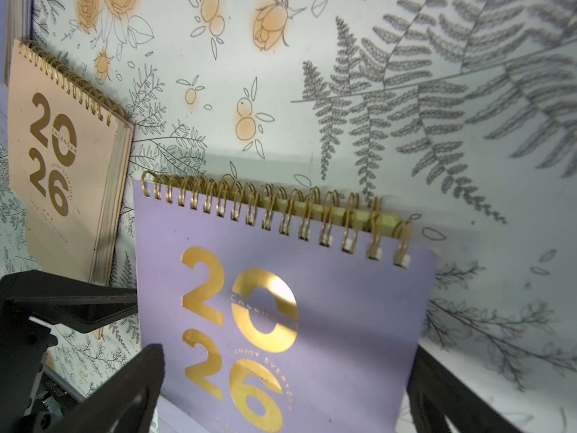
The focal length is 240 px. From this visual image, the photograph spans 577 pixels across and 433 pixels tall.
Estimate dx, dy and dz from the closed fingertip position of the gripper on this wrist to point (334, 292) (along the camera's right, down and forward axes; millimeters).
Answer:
(21, -24, 1)

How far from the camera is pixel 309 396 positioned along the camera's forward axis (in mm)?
109

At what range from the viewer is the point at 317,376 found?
105mm

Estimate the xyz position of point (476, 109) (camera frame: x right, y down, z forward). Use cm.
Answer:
(6.6, -3.5, 8.8)

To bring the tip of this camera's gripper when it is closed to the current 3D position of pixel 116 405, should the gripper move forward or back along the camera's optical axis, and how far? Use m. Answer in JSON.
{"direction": "back", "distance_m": 0.026}

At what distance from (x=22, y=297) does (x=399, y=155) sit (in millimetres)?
225

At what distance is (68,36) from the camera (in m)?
0.182

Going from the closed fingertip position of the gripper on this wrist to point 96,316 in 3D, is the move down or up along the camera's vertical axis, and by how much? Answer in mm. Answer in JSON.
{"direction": "down", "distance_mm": 20}

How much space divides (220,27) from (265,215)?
97 millimetres

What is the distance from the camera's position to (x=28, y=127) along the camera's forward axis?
20.4cm

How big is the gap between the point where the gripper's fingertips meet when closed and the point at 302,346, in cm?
1.5

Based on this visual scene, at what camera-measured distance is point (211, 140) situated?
13.9 centimetres

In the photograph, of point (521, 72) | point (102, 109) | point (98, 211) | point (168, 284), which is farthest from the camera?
point (98, 211)

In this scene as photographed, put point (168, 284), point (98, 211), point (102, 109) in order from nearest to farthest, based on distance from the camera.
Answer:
point (168, 284)
point (102, 109)
point (98, 211)

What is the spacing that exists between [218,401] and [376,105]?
0.163m

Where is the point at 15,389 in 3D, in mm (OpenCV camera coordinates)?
(-166, 97, 139)

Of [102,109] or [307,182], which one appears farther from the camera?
[102,109]

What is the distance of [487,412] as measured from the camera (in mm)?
67

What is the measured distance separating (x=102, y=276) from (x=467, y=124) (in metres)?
0.269

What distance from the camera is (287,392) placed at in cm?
11.4

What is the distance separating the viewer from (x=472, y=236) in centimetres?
9.5

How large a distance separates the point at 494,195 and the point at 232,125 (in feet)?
0.391

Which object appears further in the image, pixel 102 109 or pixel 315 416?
pixel 102 109

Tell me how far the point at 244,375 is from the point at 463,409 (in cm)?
9.3

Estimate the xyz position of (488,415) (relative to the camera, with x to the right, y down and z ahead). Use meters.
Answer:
(0.053, 0.049, 0.066)

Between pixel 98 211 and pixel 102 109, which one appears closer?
pixel 102 109

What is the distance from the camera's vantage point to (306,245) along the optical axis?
0.097 m
